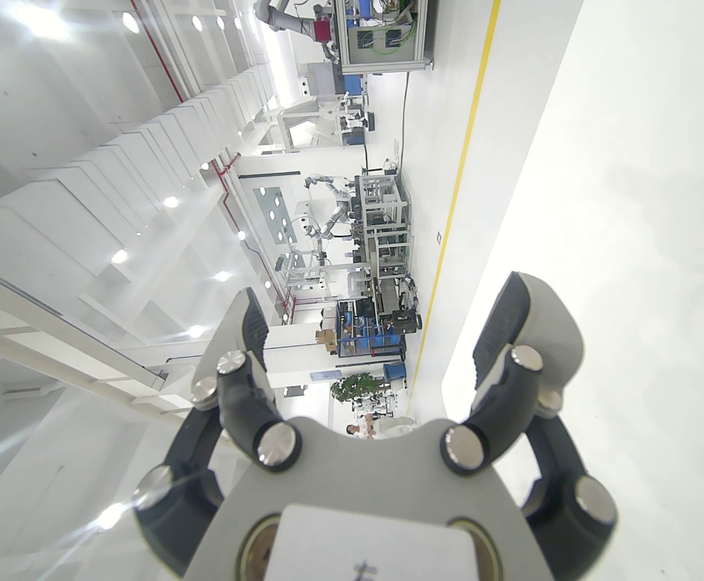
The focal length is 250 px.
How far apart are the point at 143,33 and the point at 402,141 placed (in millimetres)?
4070

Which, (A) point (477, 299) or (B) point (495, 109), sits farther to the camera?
(B) point (495, 109)

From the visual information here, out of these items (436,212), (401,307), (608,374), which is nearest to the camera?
(608,374)

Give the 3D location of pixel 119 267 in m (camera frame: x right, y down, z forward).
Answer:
(-3.712, -0.065, 3.577)

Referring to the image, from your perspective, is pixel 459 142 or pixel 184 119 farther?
pixel 184 119

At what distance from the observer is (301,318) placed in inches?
263.84

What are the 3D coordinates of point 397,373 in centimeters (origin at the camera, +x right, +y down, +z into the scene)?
(56.0, 239.1, 571.6)

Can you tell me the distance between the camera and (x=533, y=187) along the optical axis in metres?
0.314

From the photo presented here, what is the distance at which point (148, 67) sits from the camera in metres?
3.647

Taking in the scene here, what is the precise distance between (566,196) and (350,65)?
2.743m

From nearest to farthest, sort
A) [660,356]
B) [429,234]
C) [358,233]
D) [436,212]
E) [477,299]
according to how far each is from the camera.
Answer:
[660,356]
[477,299]
[436,212]
[429,234]
[358,233]

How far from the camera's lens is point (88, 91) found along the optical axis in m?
2.959

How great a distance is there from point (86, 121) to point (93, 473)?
4691 millimetres

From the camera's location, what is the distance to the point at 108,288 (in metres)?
3.584

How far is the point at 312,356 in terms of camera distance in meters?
5.853

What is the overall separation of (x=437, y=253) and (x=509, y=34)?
6.352 feet

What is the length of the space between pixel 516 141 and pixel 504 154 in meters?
0.126

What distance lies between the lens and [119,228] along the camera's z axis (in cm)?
300.1

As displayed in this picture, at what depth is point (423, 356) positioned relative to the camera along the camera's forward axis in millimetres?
4184

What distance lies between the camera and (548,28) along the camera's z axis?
44.55 inches

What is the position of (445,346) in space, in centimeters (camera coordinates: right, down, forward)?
(87.4, 91.6, 297.6)

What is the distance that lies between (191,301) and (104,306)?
56.08 inches

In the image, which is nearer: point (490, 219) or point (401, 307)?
point (490, 219)
